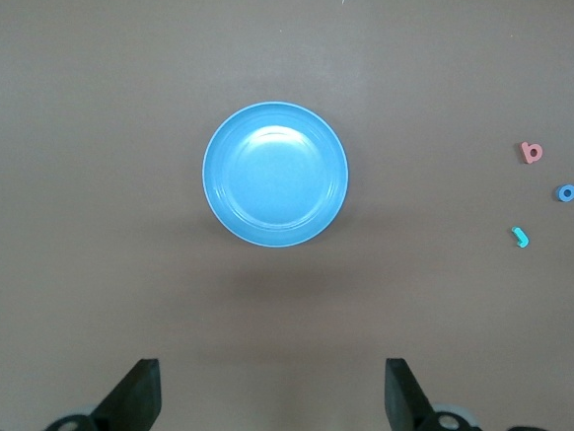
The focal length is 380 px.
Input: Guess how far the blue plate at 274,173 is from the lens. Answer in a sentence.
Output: The blue plate at 274,173 appears at a camera distance of 53.8 cm.
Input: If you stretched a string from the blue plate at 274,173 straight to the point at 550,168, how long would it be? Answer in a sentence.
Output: The point at 550,168 lies at a distance from the blue plate at 274,173 of about 40.0 cm.
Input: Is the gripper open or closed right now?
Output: It's open.
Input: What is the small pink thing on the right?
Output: It looks like a small toy letter b.
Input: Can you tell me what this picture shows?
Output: A blue plate sits on a plain grey-brown surface, with three small colourful letter-like pieces off to the right and two dark gripper fingers at the bottom edge.
